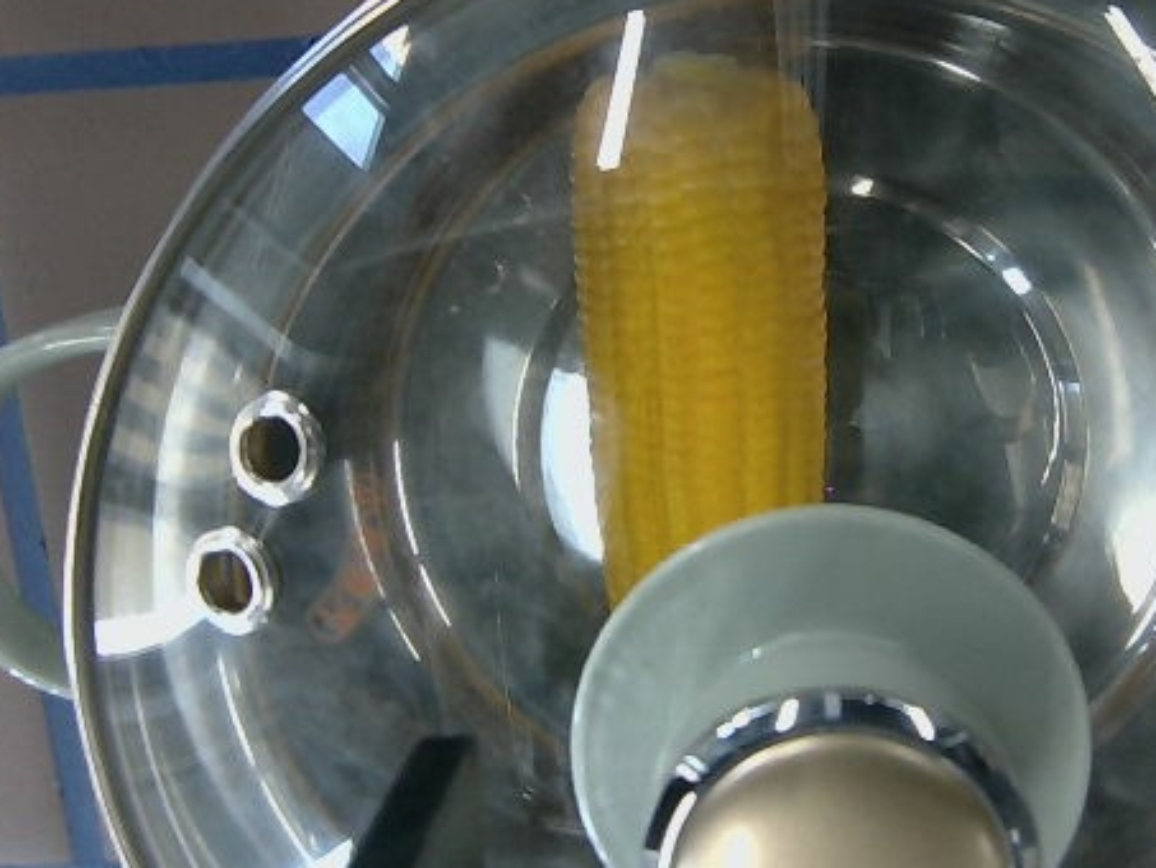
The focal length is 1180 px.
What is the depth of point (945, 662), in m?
0.15
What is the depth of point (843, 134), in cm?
25.4
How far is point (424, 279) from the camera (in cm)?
21.9
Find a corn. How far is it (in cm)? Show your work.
Pixel: (700, 202)
Endpoints: (583, 328), (825, 328)
Apparent size = 825 - 583 = 242 px
Actual size ≈ 4.8 cm
Distance from the camera = focal length * actual size / apparent size = 1180 * 4.8 / 242 = 23.4 cm
